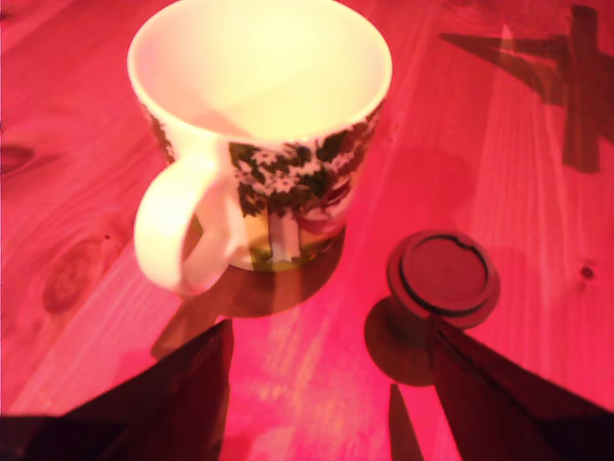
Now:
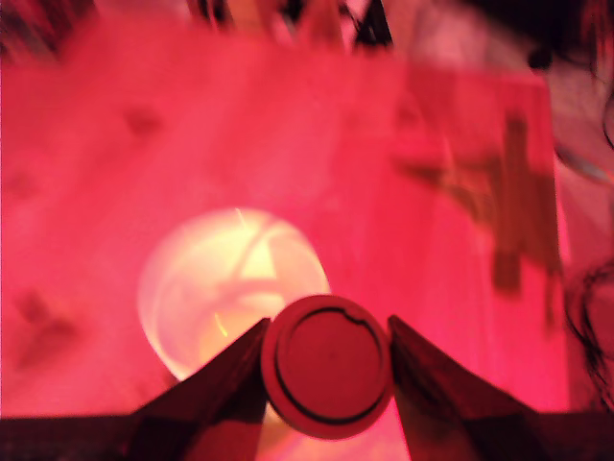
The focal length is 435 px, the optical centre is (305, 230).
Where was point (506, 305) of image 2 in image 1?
[582, 182]
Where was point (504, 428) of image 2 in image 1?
on the gripper
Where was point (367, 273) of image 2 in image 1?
[413, 138]
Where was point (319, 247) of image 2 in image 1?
hidden
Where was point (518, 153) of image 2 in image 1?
[586, 39]
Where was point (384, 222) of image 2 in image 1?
[432, 90]
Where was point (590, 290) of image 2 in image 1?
hidden
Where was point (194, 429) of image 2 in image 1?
on the gripper
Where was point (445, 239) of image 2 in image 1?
[507, 112]
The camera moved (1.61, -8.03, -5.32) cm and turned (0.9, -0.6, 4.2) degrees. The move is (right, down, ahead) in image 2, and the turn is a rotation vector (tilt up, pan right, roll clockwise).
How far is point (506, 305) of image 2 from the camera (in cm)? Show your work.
Match in image 1: (582, 182)
Lens distortion: small
Without the rotation = (582, 182) rotated by (-0.9, 0.6, -4.2) degrees = (584, 168)
Parallax in y = 168 - 305 = -137 px
Pixels from centre = 168 - 230 = -62 px
Depth = (focal length * move down - pixels from centre * move ahead) / parallax = (435 * (-8.03) - (-62) * (-5.32)) / (-137) = (-3493.05 - 329.84) / (-137) = -3822.89 / (-137) = 27.9 cm
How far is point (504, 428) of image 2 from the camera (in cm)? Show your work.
Match in image 1: it moves with the camera, so can't triangulate
Estimated depth ~ 6.2 cm
